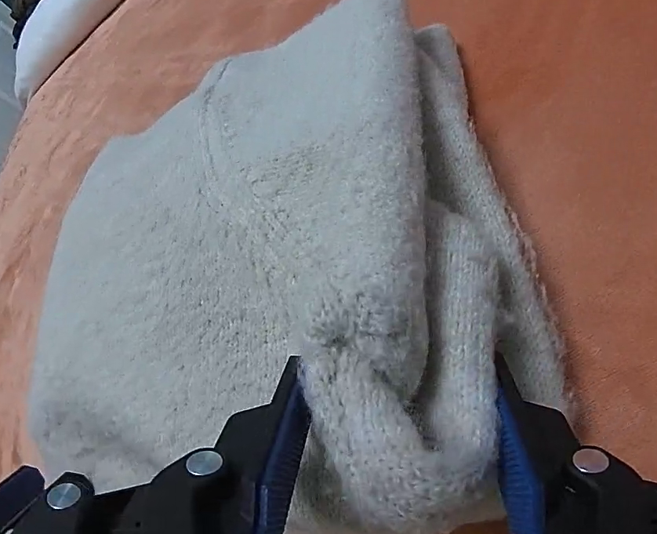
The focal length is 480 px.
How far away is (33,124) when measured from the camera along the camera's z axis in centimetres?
86.3

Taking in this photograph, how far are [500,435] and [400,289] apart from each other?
43mm

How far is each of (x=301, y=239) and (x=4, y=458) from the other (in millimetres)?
441

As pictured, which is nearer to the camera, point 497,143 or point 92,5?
point 497,143

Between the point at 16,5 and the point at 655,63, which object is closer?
the point at 655,63

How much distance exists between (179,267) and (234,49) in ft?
0.973

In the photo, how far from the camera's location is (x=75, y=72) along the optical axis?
80.8 cm

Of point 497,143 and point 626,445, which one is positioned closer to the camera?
point 626,445

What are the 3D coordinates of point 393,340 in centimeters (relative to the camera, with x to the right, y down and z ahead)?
(1.5, 1.8, 11.6)

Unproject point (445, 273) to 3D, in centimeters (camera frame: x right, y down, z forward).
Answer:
(3.2, 0.2, 13.2)

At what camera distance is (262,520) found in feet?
0.238

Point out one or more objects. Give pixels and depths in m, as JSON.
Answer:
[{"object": "garment", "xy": [249, 240], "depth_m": 0.161}]

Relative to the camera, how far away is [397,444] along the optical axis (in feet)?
0.346

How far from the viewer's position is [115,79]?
1.960 ft

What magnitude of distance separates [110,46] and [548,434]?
0.864m

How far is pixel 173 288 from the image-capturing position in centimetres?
17.7

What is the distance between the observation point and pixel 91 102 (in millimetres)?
625

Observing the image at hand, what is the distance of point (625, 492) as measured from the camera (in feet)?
0.208
